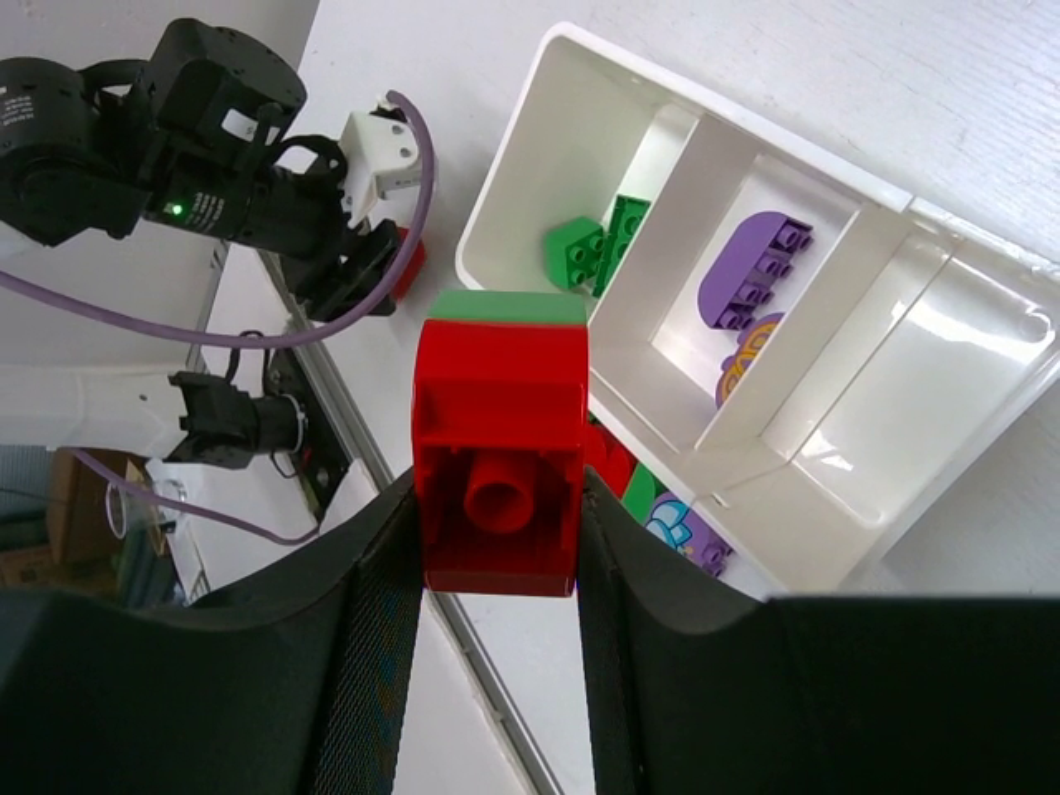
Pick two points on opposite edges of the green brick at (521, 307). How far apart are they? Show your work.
Physical span ≈ 3.1 cm
Edges: (434, 304), (583, 310)
Span in the image = sqrt((583 - 434)^2 + (310 - 304)^2) = 149 px
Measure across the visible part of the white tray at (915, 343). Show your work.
Physical span ≈ 14.3 cm
Edges: (663, 481), (828, 153)
Span in the image = sqrt((828 - 663)^2 + (481 - 153)^2) = 367 px
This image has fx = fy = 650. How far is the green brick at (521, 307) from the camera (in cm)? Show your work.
Depth = focal length * physical span / span in the image = 650 * 3.1 / 149 = 13.5 cm
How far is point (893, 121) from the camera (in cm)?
29.7
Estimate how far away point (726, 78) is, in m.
0.354
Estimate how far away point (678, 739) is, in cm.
5.8
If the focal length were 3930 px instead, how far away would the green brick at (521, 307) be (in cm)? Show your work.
Depth = focal length * physical span / span in the image = 3930 * 3.1 / 149 = 81.8 cm
